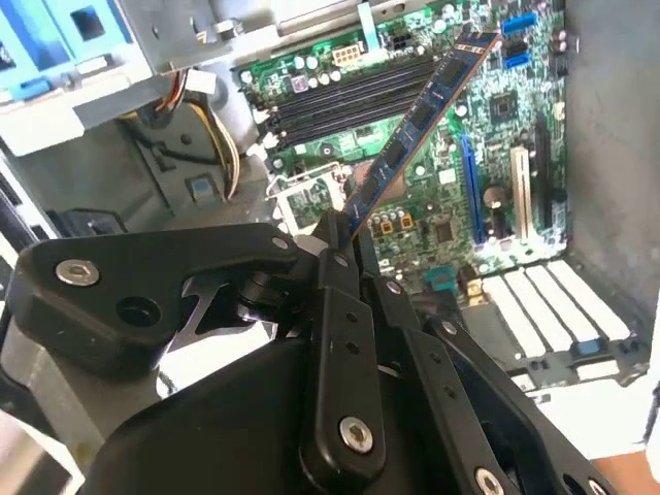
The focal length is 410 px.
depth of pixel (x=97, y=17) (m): 0.165
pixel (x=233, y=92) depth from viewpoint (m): 0.333
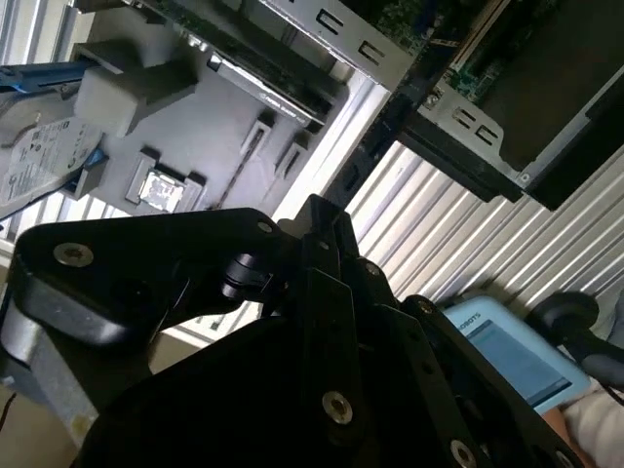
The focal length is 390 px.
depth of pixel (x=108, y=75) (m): 0.204
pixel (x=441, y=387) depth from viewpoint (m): 0.076
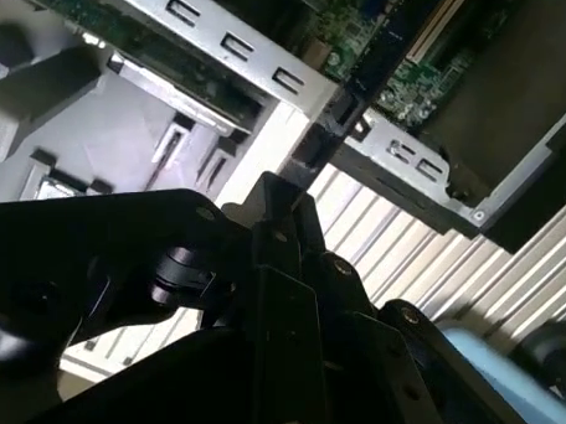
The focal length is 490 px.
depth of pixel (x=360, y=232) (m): 0.409
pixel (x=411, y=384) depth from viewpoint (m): 0.082
